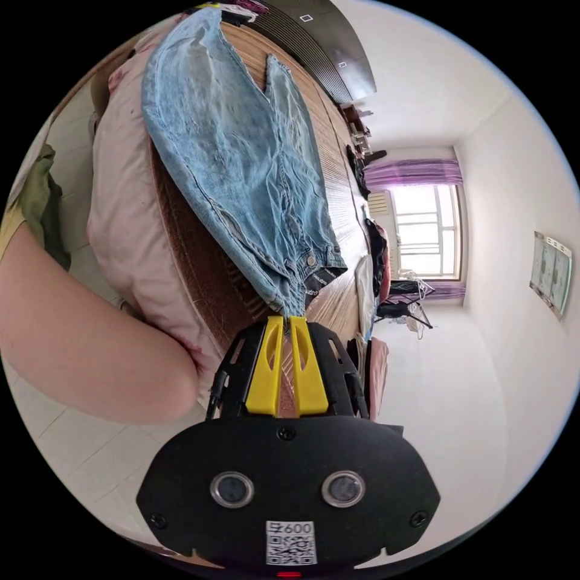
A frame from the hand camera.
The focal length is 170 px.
1. Can you tell how far the surface at (408, 393) is from the camera in meters? Round it. Use a full sentence.
The surface at (408, 393) has a depth from the camera of 2.6 m.
2. In this image, is the surface at (373, 261) over 1 m away from the camera? Yes or no?
Yes.
3. Which is further off, the surface at (396, 333) or the surface at (421, 384)? Use a full sentence.
Of the surface at (396, 333) and the surface at (421, 384), the one farther from the camera is the surface at (396, 333).
4. Please identify which of the surface at (443, 331) and the surface at (411, 242) is nearest the camera. Use a full sentence.
Comparing how far the surface at (443, 331) and the surface at (411, 242) are from the camera, the nearer is the surface at (443, 331).
5. How far back from the lens is the surface at (298, 230) in meters? Round it. Use a full sentence.
From the lens, the surface at (298, 230) is about 0.5 m away.
